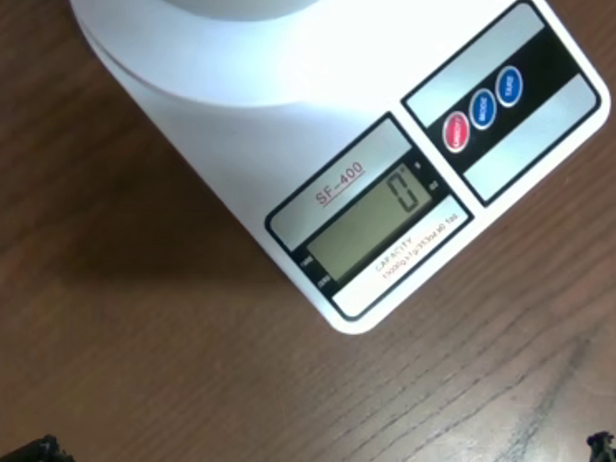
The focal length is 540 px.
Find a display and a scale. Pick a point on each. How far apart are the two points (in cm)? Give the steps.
Display: pixel (389, 204), depth ≈ 21.7 cm
Scale: pixel (371, 111), depth ≈ 21.3 cm
Difference across the image ≈ 3.7 cm
Depth difference = 21.7 − 21.3 = 0.4 cm
Distance = √(difference across the image² + depth difference²) = √(3.7² + 0.4²) = 3.7 cm
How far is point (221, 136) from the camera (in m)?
0.209
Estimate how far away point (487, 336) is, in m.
0.237
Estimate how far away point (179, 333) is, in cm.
23.3
